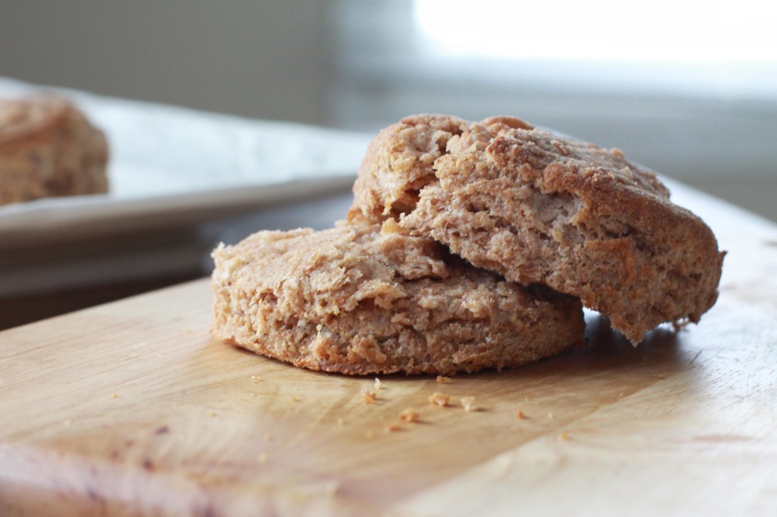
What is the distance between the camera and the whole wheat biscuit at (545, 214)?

About 26.0 centimetres

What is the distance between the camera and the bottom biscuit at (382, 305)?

About 26.1 centimetres

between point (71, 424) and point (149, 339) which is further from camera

Point (149, 339)

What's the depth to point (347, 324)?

About 26.2 centimetres

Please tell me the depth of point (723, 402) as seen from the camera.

About 24.9 centimetres

